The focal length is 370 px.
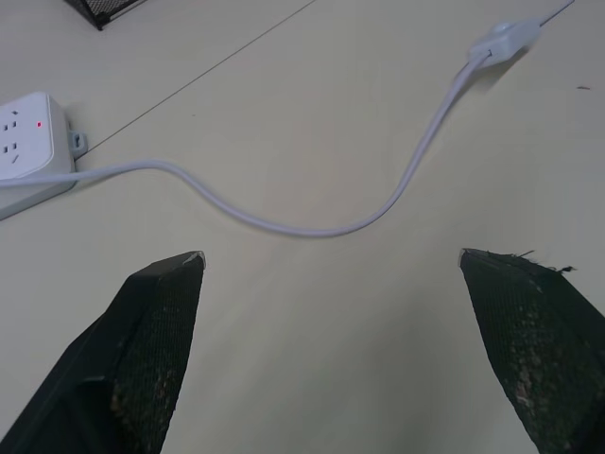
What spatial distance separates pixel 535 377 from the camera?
0.070 meters

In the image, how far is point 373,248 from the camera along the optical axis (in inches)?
7.79

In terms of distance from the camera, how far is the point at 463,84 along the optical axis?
0.808 ft

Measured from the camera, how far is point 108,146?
0.930 feet

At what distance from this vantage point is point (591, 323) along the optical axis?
6.2 centimetres

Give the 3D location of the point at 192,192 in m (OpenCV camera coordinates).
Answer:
(-0.072, -0.023, 0.243)

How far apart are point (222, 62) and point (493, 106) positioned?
21.3cm

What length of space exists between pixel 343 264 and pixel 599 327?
0.138m

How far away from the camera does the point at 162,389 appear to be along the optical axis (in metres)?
0.071

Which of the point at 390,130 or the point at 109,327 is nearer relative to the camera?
the point at 109,327

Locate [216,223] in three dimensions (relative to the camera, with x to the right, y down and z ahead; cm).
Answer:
(-5.3, -0.3, 22.7)

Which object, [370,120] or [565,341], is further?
[370,120]

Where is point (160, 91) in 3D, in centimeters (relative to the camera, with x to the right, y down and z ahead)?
(-11.8, -11.4, 30.8)

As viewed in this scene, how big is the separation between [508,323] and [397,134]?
0.177m

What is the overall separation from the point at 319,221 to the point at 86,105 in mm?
245

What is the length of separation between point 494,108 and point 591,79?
6.2 centimetres

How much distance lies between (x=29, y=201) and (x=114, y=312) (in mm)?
246

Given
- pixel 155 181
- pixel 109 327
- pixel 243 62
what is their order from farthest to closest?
pixel 243 62
pixel 155 181
pixel 109 327

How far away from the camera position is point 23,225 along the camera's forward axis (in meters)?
0.256

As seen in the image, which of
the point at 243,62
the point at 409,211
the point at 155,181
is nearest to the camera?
the point at 409,211

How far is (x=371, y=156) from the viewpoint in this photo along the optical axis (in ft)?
0.761

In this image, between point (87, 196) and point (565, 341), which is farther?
point (87, 196)

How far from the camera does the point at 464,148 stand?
0.729 feet
